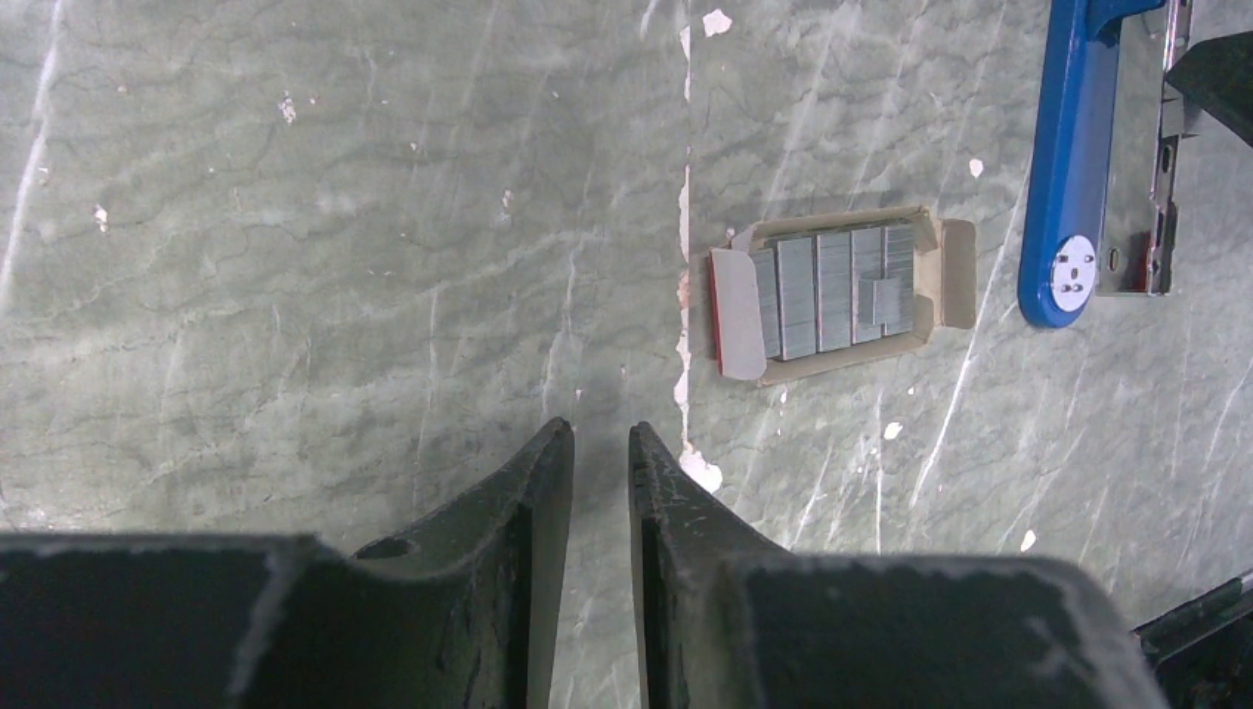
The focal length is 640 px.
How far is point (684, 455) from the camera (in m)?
0.181
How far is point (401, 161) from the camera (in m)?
0.136
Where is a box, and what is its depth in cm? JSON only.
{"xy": [946, 273], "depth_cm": 20.2}
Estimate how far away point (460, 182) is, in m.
0.142
